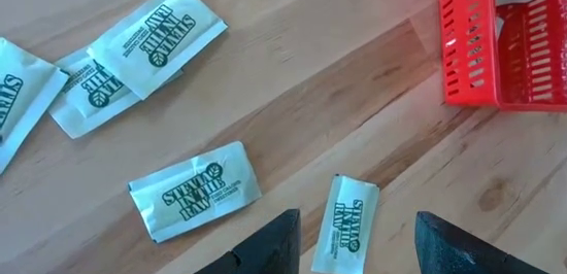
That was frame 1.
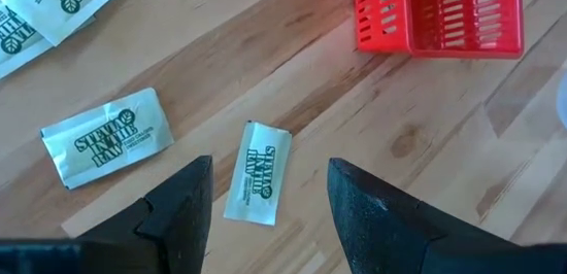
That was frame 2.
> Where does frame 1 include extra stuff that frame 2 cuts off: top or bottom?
Top.
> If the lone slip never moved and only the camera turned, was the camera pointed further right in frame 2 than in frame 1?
Yes.
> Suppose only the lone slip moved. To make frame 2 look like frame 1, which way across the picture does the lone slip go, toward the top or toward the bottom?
Toward the bottom.
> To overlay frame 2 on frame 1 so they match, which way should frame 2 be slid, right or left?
Right.
